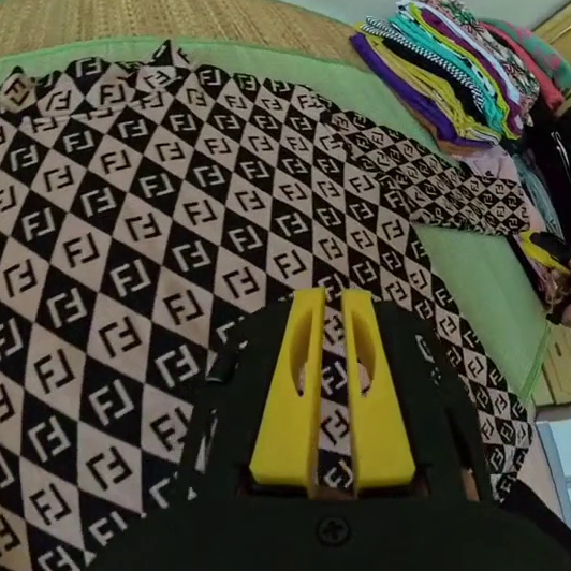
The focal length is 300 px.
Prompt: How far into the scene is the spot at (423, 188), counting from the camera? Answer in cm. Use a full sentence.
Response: From the viewpoint of this photo, the spot at (423, 188) is 48.1 cm away.

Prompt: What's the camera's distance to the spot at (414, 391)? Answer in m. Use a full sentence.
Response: The spot at (414, 391) appears at a camera distance of 0.074 m.

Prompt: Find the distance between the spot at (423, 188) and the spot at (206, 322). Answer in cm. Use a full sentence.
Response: The spot at (423, 188) and the spot at (206, 322) are 43.5 cm apart.

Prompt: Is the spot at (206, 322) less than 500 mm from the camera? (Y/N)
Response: Y

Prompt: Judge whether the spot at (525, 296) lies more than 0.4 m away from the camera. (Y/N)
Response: Y

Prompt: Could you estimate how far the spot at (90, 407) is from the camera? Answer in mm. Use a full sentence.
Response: In camera coordinates, the spot at (90, 407) has a depth of 182 mm.

